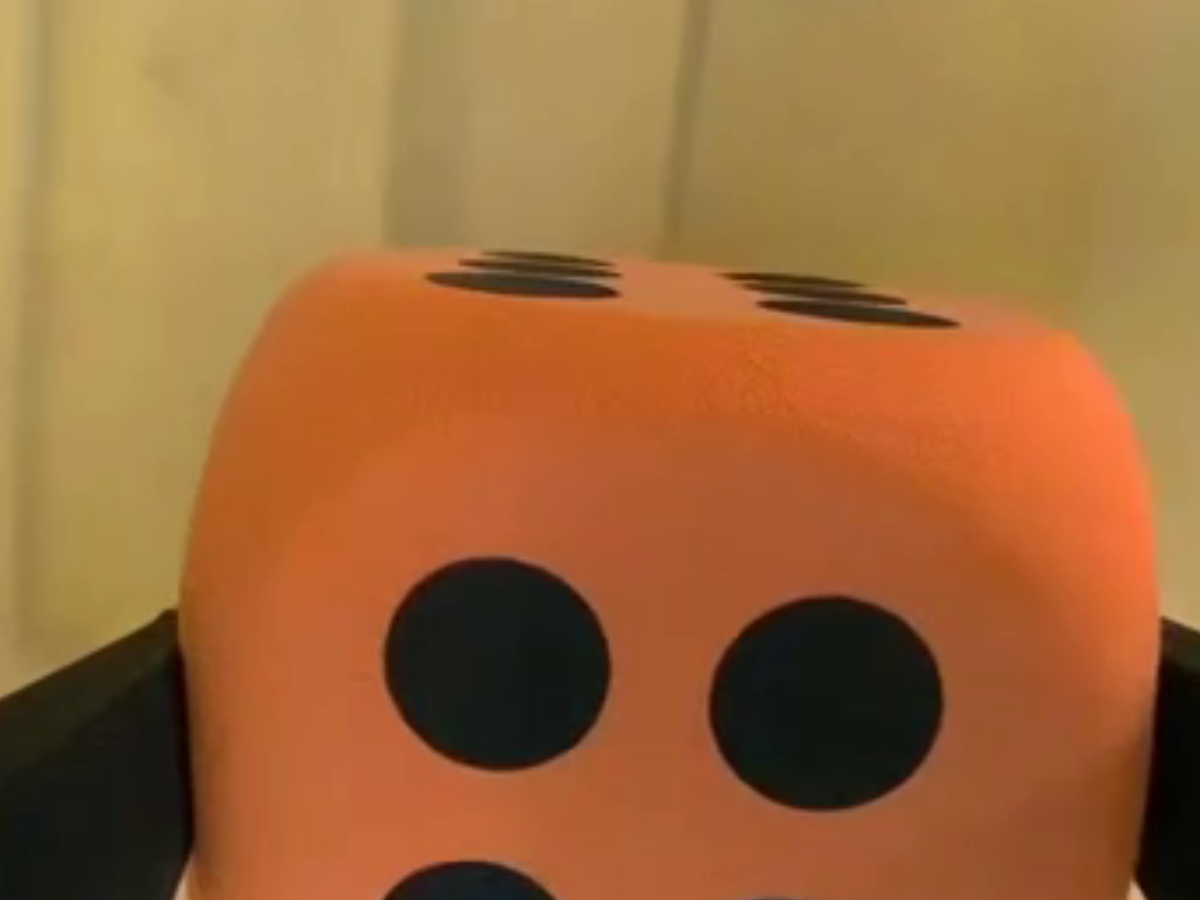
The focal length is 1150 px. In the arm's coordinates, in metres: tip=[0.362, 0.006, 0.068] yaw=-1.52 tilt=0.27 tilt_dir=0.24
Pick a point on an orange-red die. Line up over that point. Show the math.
Orange-red die: pixel (676, 618)
Spot straight below the gripper: (665, 678)
Error right in the image ~ 0.000 m
Error up in the image ~ 0.011 m
Image right, in the arm's axes = (cos(yaw), sin(yaw)) = (cos(-1.52), sin(-1.52)) = (0.051, -0.999)
Image up, in the arm's axes = (-sin(yaw), cos(yaw)) = (0.999, 0.051)
Move = error right * image right + error up * image up = 0.000 * (0.051, -0.999) + 0.011 * (0.999, 0.051) = (0.011, 0.001) m
Target = tip + move = (0.362, 0.006) + (0.011, 0.001) = (0.373, 0.007) m
Length of the move = sqrt(0.011**2 + 0.001**2) = 0.011 m
Lined up before moving (within 0.02 m)? 0.011 < 0.02, so yes
